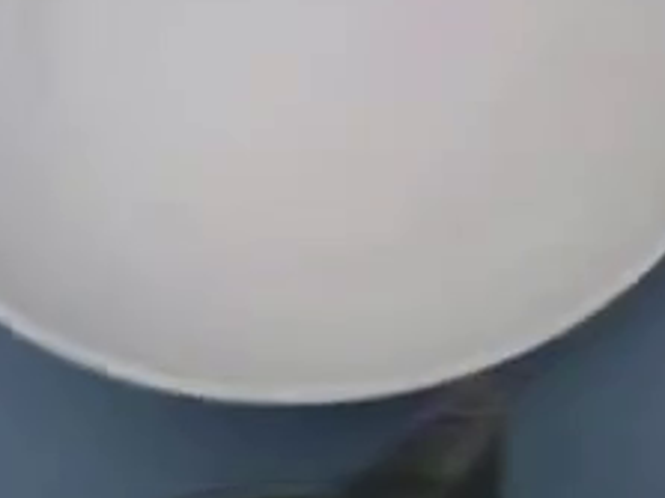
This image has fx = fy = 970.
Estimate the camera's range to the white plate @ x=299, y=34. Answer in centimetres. 22.1
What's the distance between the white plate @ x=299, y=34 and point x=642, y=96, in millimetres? 77
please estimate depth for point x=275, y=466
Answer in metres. 0.197
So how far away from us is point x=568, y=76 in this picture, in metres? 0.209
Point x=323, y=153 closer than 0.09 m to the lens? no
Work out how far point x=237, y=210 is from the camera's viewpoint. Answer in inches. 8.2
